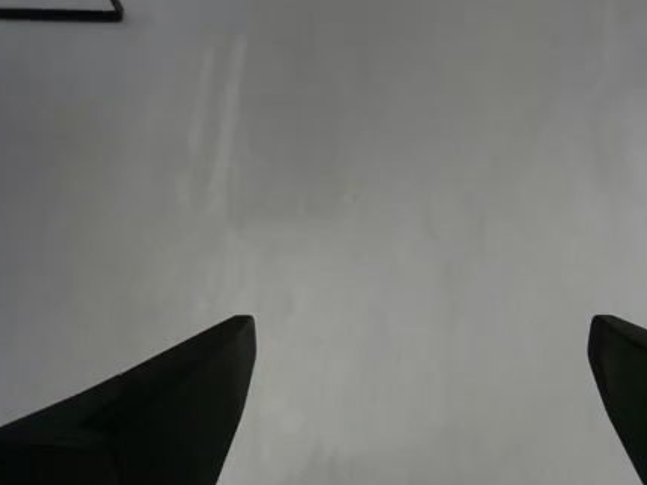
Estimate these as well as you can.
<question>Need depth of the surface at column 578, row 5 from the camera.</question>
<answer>37.4 centimeters.</answer>
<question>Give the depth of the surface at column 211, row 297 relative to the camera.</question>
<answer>28.1 centimeters.</answer>
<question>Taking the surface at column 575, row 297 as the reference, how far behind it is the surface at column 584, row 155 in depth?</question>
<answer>4.2 centimeters.</answer>
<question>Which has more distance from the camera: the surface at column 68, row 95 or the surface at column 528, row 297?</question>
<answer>The surface at column 68, row 95.</answer>
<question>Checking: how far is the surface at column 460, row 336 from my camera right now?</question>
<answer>26.4 centimeters.</answer>
